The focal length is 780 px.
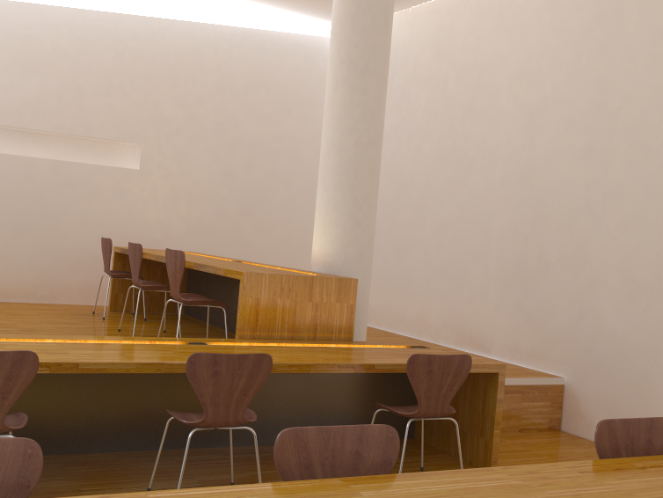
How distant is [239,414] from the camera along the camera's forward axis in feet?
10.9

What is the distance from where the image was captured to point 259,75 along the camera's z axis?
8336 millimetres

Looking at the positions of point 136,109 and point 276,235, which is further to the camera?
point 276,235

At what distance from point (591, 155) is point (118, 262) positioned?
13.8 feet

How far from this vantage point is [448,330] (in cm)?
685

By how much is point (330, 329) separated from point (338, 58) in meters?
1.87

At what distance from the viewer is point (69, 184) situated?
743 centimetres

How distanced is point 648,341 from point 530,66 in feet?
7.70

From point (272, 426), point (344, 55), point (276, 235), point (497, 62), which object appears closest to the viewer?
point (272, 426)

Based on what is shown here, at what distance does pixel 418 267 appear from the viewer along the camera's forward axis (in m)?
7.30

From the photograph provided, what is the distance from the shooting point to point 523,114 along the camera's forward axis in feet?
20.3

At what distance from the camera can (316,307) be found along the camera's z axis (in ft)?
15.3

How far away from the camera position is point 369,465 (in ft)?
7.15

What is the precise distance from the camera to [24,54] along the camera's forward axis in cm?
717

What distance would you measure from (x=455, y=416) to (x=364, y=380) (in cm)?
58

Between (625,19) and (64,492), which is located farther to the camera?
(625,19)

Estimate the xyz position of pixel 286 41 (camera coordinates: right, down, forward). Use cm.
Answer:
(-50, -226, 847)

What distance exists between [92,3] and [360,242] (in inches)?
164

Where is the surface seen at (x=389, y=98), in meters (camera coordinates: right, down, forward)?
(0.58, -1.52, 7.94)

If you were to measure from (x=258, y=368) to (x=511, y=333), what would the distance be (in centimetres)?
331

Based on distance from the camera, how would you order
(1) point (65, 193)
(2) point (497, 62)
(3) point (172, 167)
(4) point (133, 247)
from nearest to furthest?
(4) point (133, 247), (2) point (497, 62), (1) point (65, 193), (3) point (172, 167)

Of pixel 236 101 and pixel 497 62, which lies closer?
pixel 497 62

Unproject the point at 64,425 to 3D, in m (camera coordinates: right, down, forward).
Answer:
(-1.36, 0.90, 3.93)
